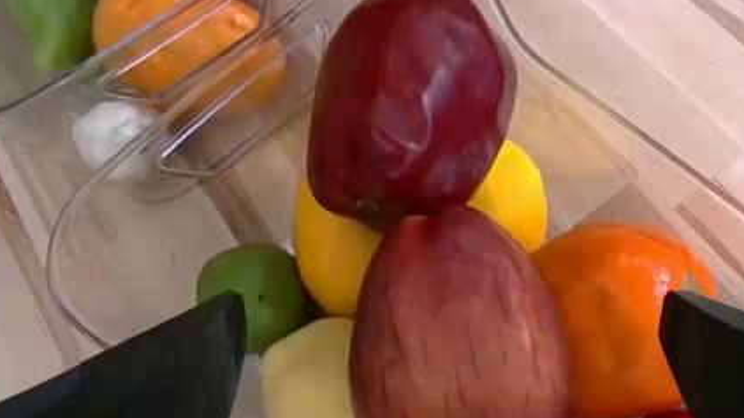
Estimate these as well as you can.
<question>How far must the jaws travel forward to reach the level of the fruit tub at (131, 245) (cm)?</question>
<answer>16.9 cm</answer>
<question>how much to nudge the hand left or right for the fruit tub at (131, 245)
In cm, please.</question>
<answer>15.2 cm to the left</answer>
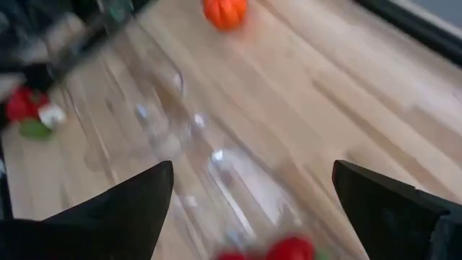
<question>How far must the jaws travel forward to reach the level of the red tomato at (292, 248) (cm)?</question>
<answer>10.1 cm</answer>
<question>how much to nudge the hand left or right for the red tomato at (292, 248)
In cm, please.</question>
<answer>5.3 cm to the right</answer>
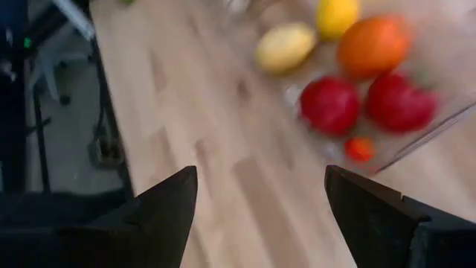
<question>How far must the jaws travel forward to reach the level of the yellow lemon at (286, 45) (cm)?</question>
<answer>23.7 cm</answer>
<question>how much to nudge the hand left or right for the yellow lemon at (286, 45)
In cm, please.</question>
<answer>4.6 cm to the right</answer>
